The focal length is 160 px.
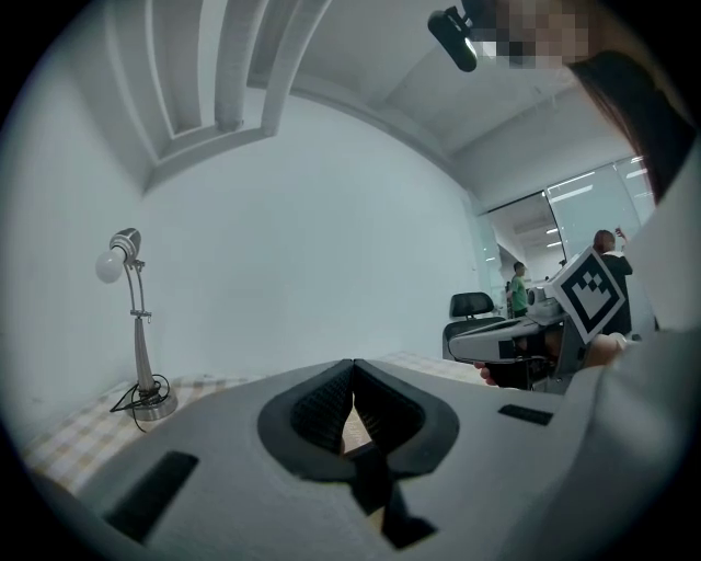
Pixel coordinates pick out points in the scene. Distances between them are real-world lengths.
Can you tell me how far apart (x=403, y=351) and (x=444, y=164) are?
261.4 cm

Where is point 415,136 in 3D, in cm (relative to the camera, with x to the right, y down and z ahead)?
(86.6, -189.8, 168.9)

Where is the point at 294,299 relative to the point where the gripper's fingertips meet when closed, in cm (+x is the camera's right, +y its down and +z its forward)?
(-22.0, 2.3, 49.4)

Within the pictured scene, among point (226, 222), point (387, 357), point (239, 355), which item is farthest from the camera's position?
point (387, 357)

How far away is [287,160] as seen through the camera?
2.197 ft

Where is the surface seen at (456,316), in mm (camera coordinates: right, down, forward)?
(790, 273, 1093)

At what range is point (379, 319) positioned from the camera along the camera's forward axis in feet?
2.54

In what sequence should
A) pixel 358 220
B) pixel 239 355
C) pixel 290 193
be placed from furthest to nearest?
pixel 358 220, pixel 290 193, pixel 239 355

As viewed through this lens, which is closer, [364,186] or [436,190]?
[364,186]

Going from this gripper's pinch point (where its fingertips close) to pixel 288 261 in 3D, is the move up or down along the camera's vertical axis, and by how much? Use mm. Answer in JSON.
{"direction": "up", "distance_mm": 124}

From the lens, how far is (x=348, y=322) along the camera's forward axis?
695 mm

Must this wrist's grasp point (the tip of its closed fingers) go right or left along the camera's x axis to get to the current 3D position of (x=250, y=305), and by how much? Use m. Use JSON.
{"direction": "left", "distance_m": 0.359}

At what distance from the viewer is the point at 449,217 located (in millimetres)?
1341

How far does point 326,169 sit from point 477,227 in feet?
6.30

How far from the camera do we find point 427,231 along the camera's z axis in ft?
3.61

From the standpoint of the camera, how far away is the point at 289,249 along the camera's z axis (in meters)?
0.62

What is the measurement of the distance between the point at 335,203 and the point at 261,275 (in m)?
0.48

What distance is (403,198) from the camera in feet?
3.37

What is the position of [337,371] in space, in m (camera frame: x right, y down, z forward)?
(-0.007, 0.054, 0.089)

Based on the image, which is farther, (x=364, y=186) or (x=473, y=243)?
(x=473, y=243)

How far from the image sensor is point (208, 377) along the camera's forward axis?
0.40 metres

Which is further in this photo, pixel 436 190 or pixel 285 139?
pixel 436 190

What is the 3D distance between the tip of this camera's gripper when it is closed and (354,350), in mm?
632

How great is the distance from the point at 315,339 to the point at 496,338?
595 millimetres

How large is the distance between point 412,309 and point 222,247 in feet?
3.11

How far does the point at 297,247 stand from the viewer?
639mm

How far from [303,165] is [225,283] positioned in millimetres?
648
